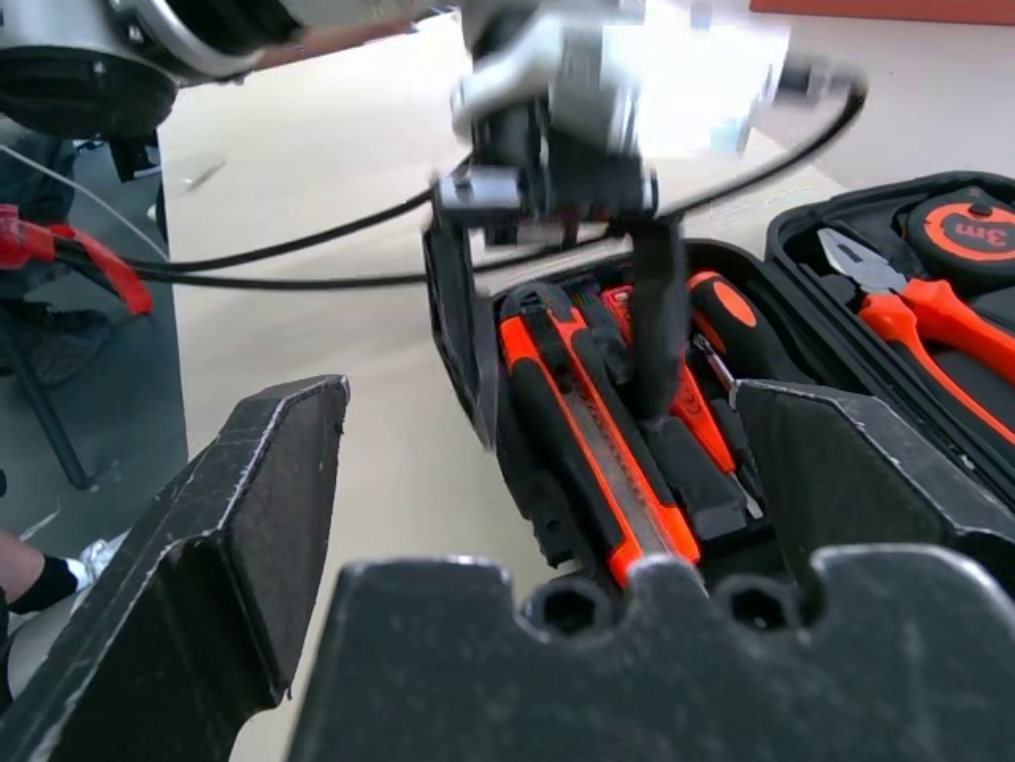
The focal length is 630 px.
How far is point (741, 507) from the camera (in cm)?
21.5
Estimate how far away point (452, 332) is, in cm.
21.7
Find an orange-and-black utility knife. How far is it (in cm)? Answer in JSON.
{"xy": [568, 404], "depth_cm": 24.0}
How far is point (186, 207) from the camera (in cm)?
42.2
